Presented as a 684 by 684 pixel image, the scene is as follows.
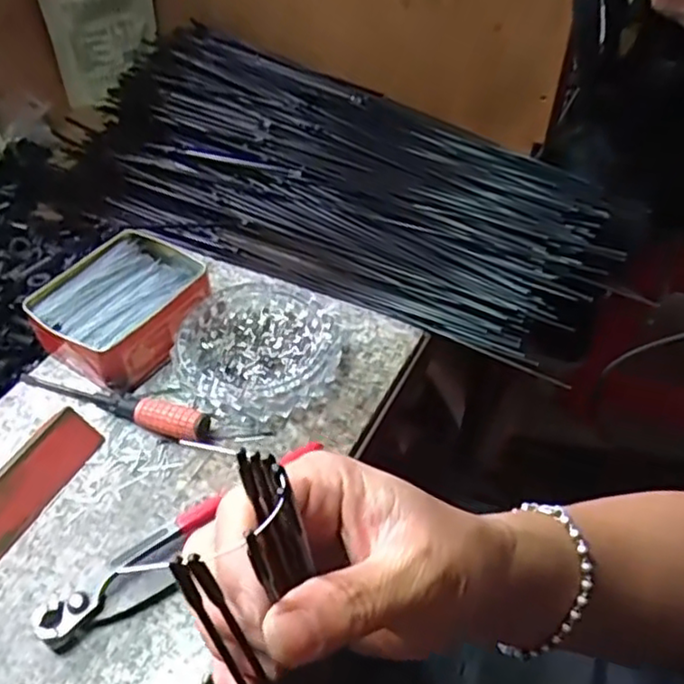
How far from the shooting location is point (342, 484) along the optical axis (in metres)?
0.231

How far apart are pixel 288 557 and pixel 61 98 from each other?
2.778 feet

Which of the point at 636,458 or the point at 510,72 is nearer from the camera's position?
the point at 510,72

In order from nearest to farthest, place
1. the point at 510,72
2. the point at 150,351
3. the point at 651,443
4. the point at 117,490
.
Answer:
the point at 117,490
the point at 150,351
the point at 510,72
the point at 651,443

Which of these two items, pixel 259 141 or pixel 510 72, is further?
pixel 510 72

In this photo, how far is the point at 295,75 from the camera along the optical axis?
765mm

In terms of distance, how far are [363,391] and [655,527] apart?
22.8 cm

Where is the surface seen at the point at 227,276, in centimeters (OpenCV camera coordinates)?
(-10.5, -5.9, 60.1)

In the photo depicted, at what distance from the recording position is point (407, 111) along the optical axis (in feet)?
2.396

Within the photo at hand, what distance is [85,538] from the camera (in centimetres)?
41.8

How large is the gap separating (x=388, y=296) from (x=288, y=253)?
112 mm

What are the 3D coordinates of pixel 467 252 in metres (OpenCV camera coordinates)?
(0.111, -0.079, 0.598)

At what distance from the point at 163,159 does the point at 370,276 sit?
0.287m

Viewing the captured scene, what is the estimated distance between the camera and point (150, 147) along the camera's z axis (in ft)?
2.389

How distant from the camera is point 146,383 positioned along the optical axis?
50.8 centimetres

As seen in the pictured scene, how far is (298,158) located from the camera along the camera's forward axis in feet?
2.259

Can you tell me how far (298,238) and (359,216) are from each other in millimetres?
63

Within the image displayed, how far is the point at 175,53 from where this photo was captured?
793mm

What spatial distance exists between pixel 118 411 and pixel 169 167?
0.333 m

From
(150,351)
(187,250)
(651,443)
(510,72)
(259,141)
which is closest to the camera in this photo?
(150,351)

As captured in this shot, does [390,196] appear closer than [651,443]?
Yes

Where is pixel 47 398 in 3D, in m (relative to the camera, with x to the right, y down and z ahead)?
(-0.228, 0.043, 0.503)

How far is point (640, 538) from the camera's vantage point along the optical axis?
315 mm
